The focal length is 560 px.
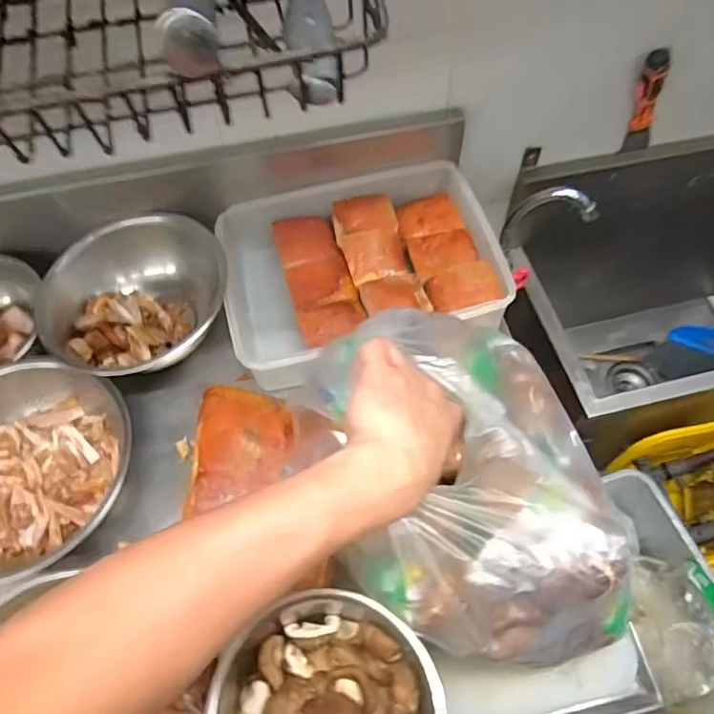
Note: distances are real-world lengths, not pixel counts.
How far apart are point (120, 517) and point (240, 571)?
1.486 feet

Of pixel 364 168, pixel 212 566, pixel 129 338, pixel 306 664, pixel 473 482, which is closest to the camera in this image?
pixel 212 566

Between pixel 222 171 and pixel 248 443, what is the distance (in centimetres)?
40.5

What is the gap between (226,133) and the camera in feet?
2.327

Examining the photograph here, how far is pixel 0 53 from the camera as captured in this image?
39.4 cm

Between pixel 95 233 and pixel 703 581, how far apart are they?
105.5 centimetres

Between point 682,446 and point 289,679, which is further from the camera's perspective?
point 682,446

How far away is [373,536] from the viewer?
1.428 ft

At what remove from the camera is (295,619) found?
513mm

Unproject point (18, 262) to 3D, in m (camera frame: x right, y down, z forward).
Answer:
(-0.432, -0.121, 0.716)

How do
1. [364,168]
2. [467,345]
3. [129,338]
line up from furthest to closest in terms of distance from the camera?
[364,168] → [129,338] → [467,345]

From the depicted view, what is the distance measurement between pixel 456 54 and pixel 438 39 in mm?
29

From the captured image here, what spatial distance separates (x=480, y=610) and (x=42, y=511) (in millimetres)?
481

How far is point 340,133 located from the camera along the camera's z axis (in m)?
0.765

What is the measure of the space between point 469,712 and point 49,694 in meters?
0.401

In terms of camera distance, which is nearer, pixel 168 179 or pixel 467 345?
pixel 467 345

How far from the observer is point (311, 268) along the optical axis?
0.751 meters

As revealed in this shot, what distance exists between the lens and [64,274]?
715mm

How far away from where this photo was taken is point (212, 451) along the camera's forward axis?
571 millimetres

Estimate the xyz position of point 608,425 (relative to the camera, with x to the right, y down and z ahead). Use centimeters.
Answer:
(53.3, 14.5, 118.8)

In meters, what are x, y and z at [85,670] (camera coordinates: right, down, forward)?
(-0.117, 0.135, 0.241)

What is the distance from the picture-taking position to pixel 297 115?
2.391 feet
